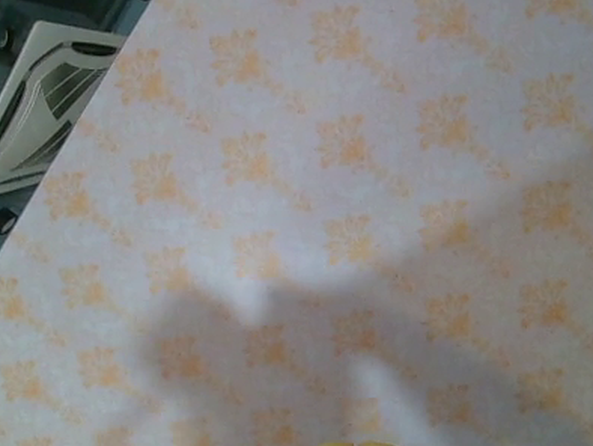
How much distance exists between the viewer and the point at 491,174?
20.66 inches

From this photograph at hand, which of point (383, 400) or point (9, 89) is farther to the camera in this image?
point (9, 89)

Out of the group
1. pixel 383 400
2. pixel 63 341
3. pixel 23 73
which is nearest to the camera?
pixel 383 400

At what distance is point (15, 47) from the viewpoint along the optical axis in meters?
2.300

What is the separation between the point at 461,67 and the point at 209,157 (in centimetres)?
24.8

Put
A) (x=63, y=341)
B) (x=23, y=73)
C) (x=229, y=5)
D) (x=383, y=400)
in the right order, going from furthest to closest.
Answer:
(x=23, y=73) → (x=63, y=341) → (x=383, y=400) → (x=229, y=5)

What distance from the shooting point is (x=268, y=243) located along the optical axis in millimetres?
584

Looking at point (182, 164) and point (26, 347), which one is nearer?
point (182, 164)

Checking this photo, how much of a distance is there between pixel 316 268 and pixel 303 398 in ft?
0.466

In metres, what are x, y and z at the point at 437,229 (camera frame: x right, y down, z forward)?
(0.133, 0.006, 0.546)

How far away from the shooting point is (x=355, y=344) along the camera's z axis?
1.922 feet

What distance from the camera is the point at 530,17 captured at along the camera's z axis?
1.613 feet

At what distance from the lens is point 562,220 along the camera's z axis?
0.519 metres

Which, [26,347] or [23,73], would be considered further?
[23,73]

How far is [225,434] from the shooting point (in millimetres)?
638

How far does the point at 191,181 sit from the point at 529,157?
1.046 ft

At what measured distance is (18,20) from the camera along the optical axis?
2295mm

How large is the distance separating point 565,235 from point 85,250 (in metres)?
0.475

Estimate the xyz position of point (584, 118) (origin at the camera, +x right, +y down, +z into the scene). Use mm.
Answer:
(254, -93, 497)

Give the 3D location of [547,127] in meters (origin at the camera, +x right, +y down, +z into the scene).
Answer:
(0.223, -0.085, 0.506)

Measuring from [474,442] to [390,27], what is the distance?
414 mm

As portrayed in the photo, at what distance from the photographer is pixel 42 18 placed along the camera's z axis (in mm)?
2342

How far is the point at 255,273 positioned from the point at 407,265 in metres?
0.151
